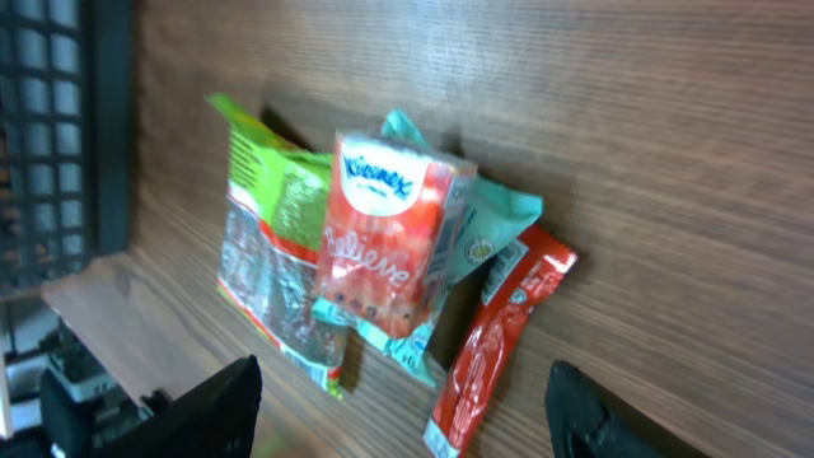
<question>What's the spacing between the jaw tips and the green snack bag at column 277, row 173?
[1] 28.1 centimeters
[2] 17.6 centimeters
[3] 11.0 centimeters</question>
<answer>2</answer>
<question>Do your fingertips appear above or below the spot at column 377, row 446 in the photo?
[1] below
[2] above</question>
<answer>2</answer>
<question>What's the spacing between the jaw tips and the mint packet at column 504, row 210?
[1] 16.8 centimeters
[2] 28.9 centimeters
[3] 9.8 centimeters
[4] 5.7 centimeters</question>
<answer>3</answer>
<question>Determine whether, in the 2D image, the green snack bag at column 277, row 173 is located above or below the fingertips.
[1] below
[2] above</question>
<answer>2</answer>
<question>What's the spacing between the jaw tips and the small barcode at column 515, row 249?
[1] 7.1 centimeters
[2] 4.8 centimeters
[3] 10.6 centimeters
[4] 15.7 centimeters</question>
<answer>3</answer>
